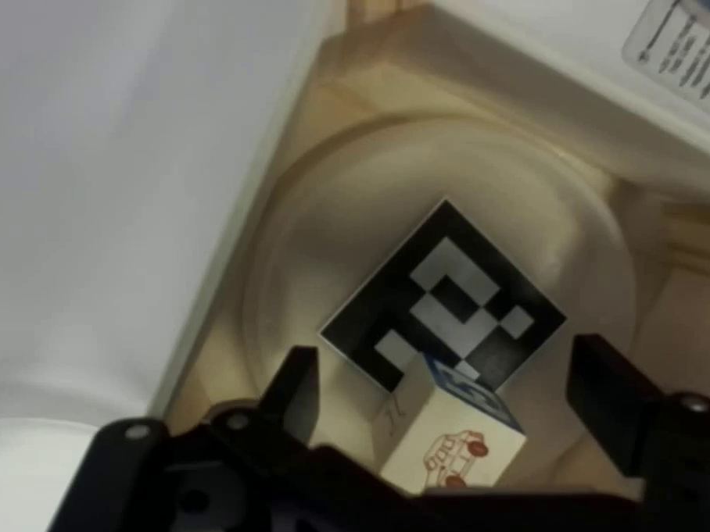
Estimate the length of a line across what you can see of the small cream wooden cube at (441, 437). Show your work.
Real size: about 3.6 cm
Edge pixels: (386, 402), (499, 475)
Apparent size = sqrt((499 - 386)^2 + (475 - 402)^2) = 135 px
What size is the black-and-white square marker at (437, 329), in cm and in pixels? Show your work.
Real size: about 5.2 cm
Edge pixels: (384, 387), (505, 258)
Apparent size = sqrt((505 - 384)^2 + (387 - 258)^2) = 177 px
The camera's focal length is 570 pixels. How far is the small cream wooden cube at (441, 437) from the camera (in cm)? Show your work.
Depth = focal length * real size / apparent size = 570 * 3.6 / 135 = 15.2 cm
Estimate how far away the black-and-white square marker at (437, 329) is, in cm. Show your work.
Depth = focal length * real size / apparent size = 570 * 5.2 / 177 = 16.7 cm
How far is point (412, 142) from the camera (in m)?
0.154
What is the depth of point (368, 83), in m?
0.156
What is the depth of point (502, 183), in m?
0.160
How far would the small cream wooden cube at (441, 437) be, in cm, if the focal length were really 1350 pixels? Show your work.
Depth = focal length * real size / apparent size = 1350 * 3.6 / 135 = 36.0 cm
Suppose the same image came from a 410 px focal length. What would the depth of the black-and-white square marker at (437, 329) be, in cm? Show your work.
Depth = focal length * real size / apparent size = 410 * 5.2 / 177 = 12.0 cm
